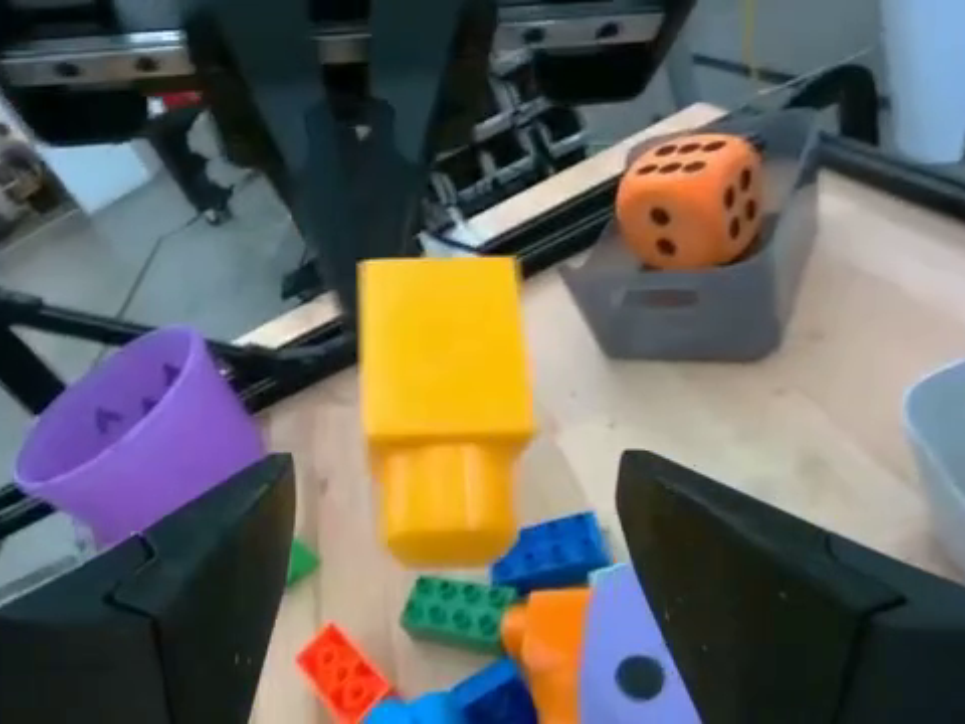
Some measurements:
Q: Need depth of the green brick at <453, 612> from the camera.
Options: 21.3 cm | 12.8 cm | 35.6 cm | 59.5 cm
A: 35.6 cm
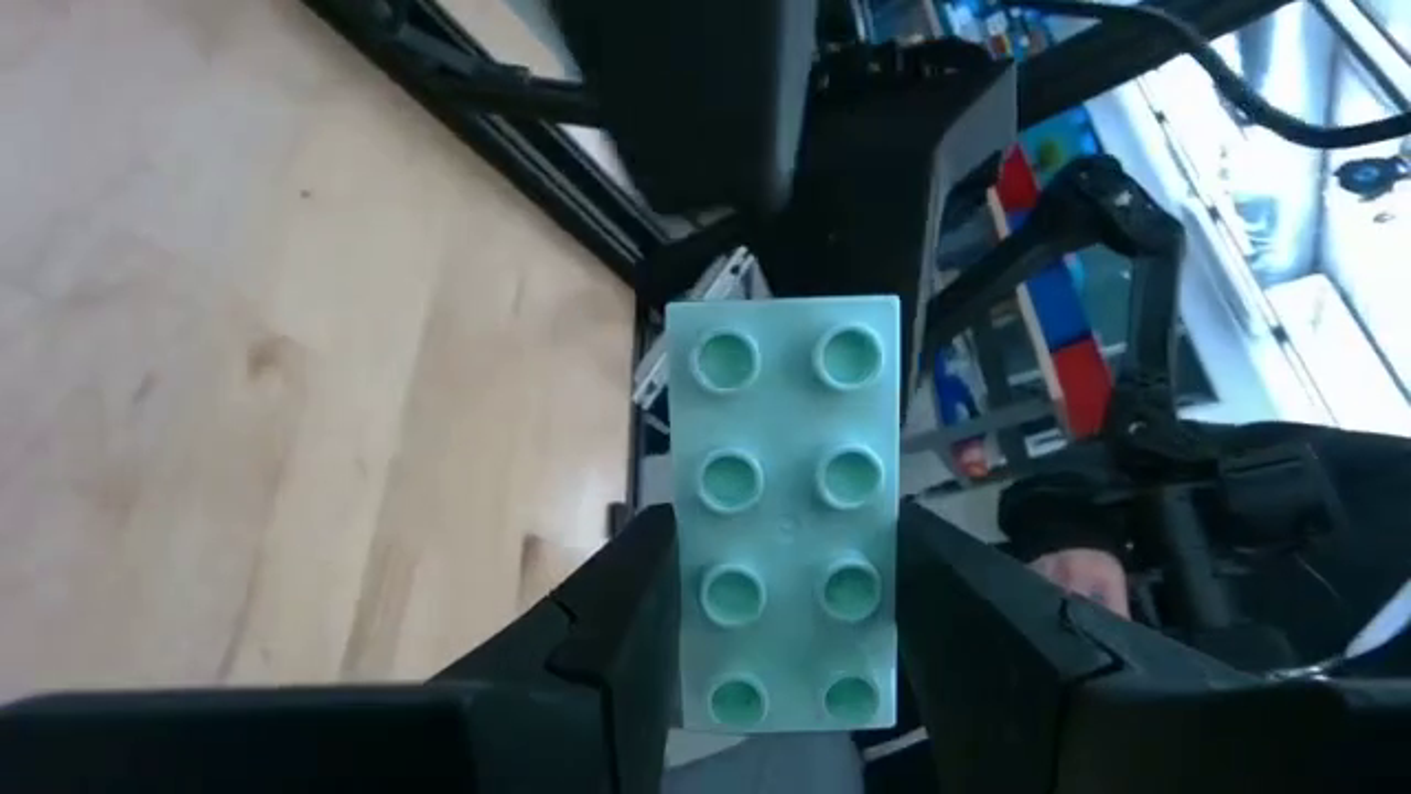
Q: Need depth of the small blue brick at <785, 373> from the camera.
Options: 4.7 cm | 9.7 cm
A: 9.7 cm
